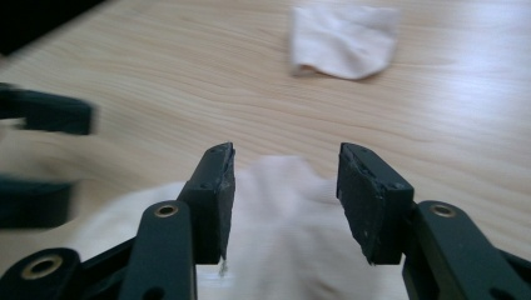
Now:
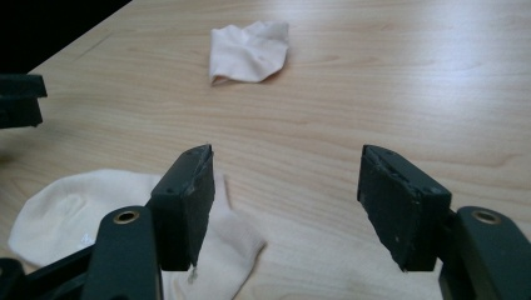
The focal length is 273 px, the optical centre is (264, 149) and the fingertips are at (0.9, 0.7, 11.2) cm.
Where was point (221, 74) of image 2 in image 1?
[308, 63]
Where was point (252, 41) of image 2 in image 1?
[345, 28]
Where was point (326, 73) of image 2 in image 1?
[443, 79]
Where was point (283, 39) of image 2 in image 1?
[389, 31]
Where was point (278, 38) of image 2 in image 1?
[382, 28]
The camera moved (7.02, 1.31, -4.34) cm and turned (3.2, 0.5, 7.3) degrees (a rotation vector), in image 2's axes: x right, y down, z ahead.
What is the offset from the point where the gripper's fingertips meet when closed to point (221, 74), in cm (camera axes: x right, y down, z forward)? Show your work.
In image 1: (308, 63)
Lens distortion: small
Without the rotation = (308, 63) rotated by (-3.2, -0.5, -7.3) degrees = (295, 75)
Parallax in x = 295 − 221 = 74 px
Pixels from centre = 295 − 264 = 31 px
Depth = (focal length × move right − pixels from centre × move ahead) / parallax = (273 × 7.02 − 31 × (-4.34)) / 74 = (1916.46 − (-134.54)) / 74 = 2051 / 74 = 27.7 cm
Right of the camera = (x − centre x) × depth / focal length = (221 − 264) × 27.7 / 273 = -4.4 cm
Down from the camera = (y − centre y) × depth / focal length = (74 − 149) × 27.7 / 273 = -7.6 cm
Offset = (right, down, depth) − fingertips = (-4.4, -7.6, 27.7) − (0.9, 0.7, 11.2) = (-5.3, -8.3, 16.5) cm
Is that point where the fingertips would close? no
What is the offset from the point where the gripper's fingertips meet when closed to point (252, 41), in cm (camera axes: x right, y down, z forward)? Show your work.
In image 1: (345, 28)
Lens distortion: small
Without the rotation = (345, 28) rotated by (-3.2, -0.5, -7.3) degrees = (326, 37)
Parallax in x = 326 − 252 = 74 px
Pixels from centre = 326 − 264 = 62 px
Depth = (focal length × move right − pixels from centre × move ahead) / parallax = (273 × 7.02 − 62 × (-4.34)) / 74 = (1916.46 − (-269.08)) / 74 = 2185.54 / 74 = 29.5 cm
Right of the camera = (x − centre x) × depth / focal length = (252 − 264) × 29.5 / 273 = -1.3 cm
Down from the camera = (y − centre y) × depth / focal length = (41 − 149) × 29.5 / 273 = -11.7 cm
Offset = (right, down, depth) − fingertips = (-1.3, -11.7, 29.5) − (0.9, 0.7, 11.2) = (-2.2, -12.4, 18.3) cm
Is that point where the fingertips would close? no
